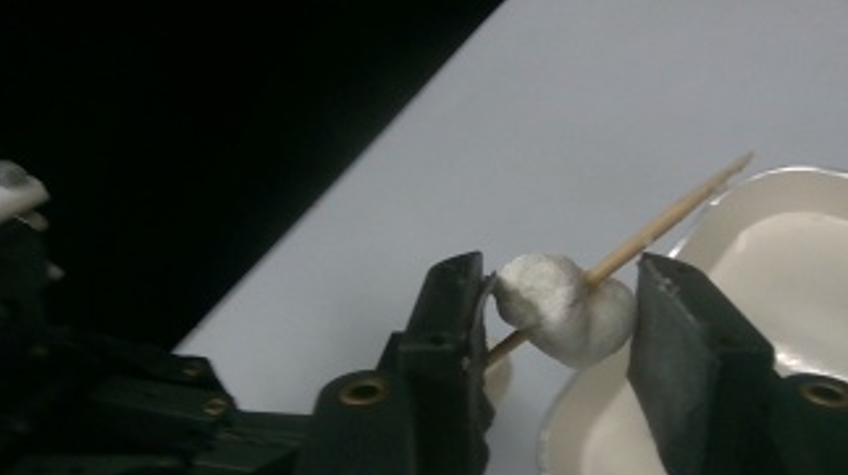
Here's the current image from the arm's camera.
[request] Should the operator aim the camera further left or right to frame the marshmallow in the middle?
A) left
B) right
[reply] B) right
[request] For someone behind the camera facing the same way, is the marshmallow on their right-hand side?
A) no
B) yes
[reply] B) yes
